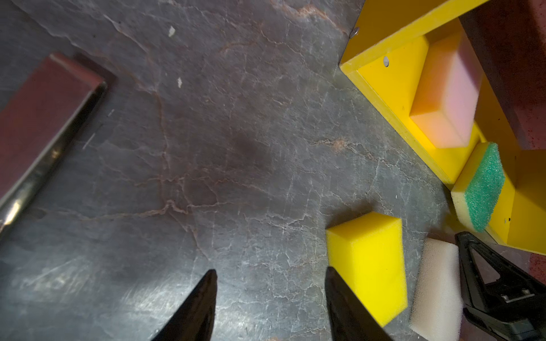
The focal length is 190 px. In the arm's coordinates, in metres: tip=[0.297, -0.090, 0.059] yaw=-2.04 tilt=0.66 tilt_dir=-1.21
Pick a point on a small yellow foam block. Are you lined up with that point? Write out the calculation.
Small yellow foam block: at (369, 266)
Where the gripper would land if lowered straight down: (236, 244)
Offset right in the picture ≈ 0.106 m
Offset up in the picture ≈ -0.025 m
Picture right, in the arm's axes = (cos(yaw), sin(yaw)) = (cos(-2.04), sin(-2.04)) = (-0.452, -0.892)
Picture up, in the arm's axes = (-sin(yaw), cos(yaw)) = (0.892, -0.452)
Move = offset right * picture right + offset up * picture up = 0.106 * (-0.452, -0.892) + (-0.025) * (0.892, -0.452) = (-0.070, -0.083) m
Goal = tip + move = (0.297, -0.090) + (-0.070, -0.083) = (0.227, -0.173) m
Distance to move = sqrt((-0.070)^2 + (-0.083)^2) = 0.109 m
Lined up (within 0.02 m)? 0.109 >= 0.02, so no
